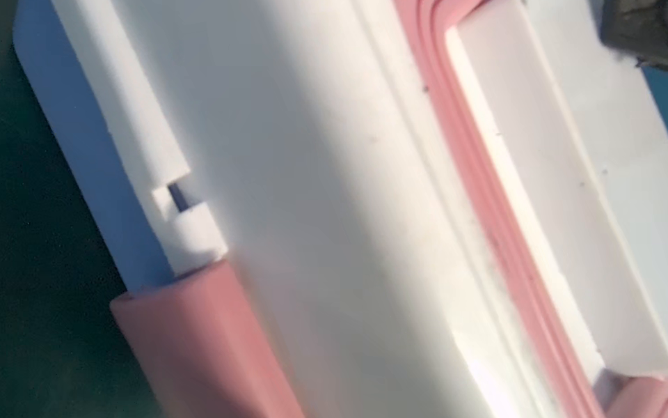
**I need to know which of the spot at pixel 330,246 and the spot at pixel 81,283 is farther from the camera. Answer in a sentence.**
Checking the spot at pixel 330,246 against the spot at pixel 81,283, the farther from the camera turns out to be the spot at pixel 81,283.

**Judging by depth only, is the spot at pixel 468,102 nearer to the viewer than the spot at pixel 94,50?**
no

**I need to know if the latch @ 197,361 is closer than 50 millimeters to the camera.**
no

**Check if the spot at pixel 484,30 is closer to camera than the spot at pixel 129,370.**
yes

